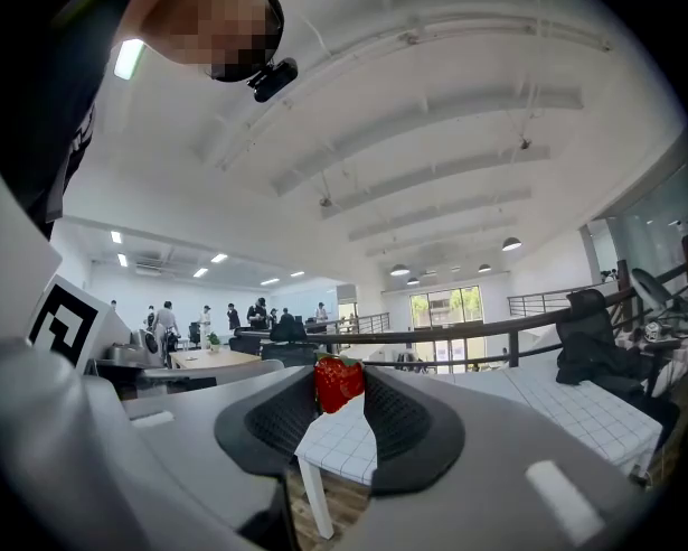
Input: How far off is the surface at (200,162) from whoever took this picture? (Unit: meters)
Output: 1.72 m
Input: How far off is the surface at (470,343) from whoever took this picture? (Unit: meters)
Output: 5.55 m
Input: How far off is the surface at (483,244) from whoever took this picture? (Unit: meters)
Output: 4.94 m
